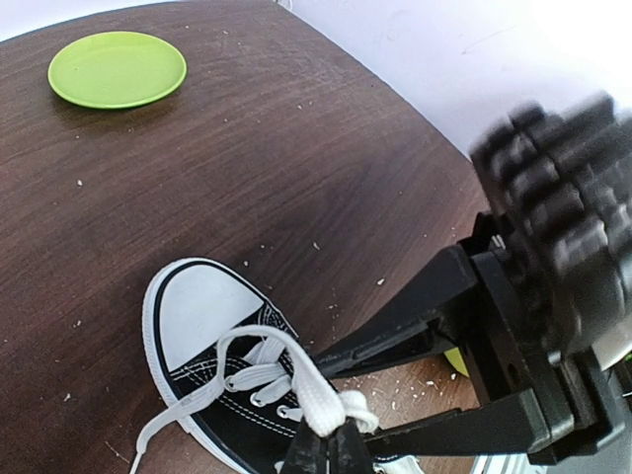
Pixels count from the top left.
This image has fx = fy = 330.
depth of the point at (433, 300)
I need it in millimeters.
about 113 mm

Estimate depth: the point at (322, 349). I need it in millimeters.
about 241 mm

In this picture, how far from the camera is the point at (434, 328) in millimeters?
about 129 mm

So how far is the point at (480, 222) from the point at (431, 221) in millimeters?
about 271 mm

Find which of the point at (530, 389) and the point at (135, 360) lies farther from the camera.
the point at (135, 360)

